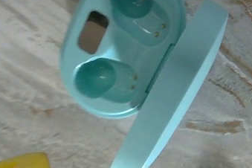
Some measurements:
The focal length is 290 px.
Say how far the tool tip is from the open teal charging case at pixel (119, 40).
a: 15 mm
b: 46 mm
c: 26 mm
b
